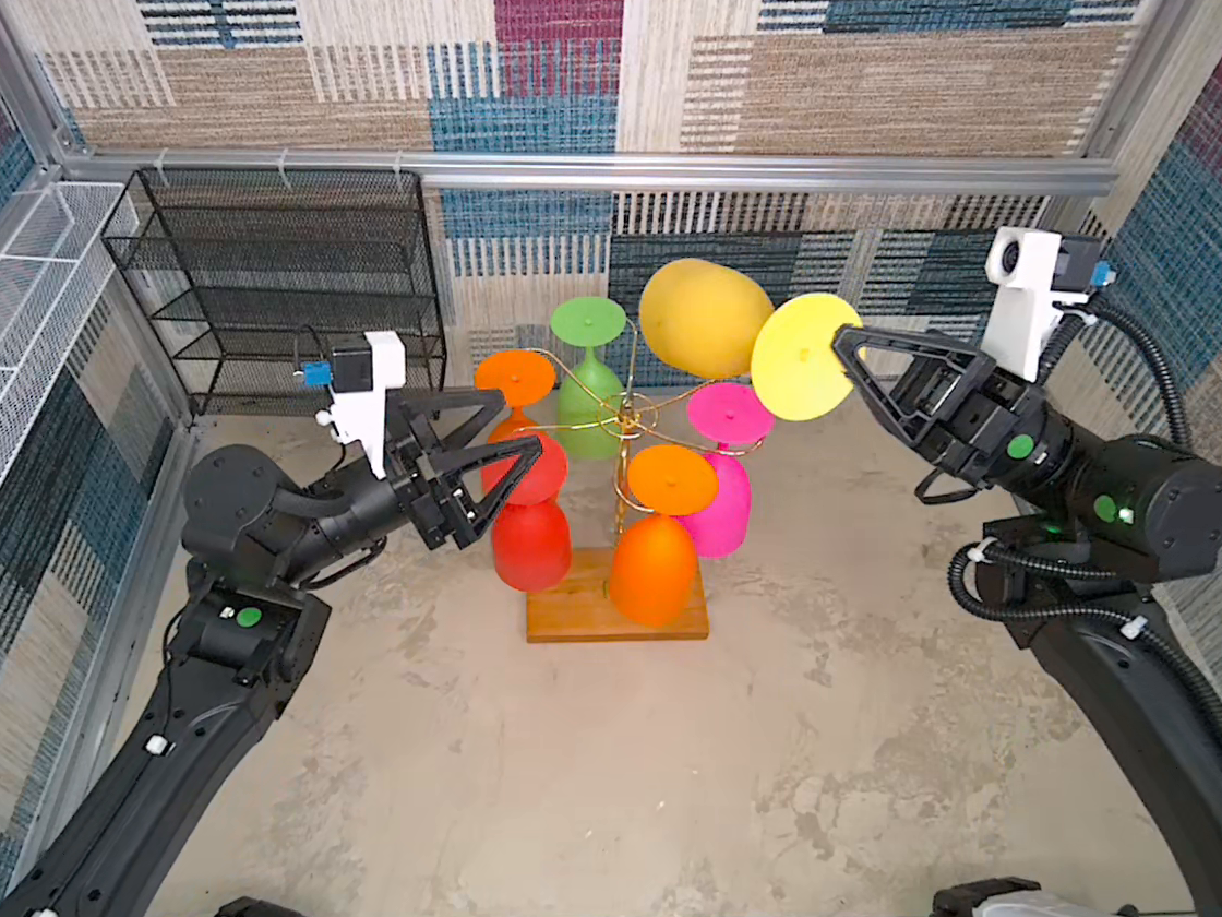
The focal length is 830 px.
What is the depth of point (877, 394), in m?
0.49
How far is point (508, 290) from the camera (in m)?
1.14
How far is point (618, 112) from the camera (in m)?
0.94
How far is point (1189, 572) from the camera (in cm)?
44.7
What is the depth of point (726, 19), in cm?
86.3
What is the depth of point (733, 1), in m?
0.85
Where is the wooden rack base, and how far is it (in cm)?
(568, 611), 99.4 cm
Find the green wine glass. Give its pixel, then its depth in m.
(588, 425), 0.771 m
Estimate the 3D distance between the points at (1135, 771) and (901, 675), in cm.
49.4
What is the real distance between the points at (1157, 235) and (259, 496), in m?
0.97
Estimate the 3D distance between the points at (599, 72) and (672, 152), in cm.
13.6
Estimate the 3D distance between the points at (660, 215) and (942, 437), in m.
0.66
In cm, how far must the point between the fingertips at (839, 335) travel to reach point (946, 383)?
7.0
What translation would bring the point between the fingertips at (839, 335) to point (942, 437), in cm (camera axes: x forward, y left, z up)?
-1.0, -5.6, -6.1
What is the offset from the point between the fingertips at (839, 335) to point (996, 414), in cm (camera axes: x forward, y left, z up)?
-2.9, -7.7, -4.9
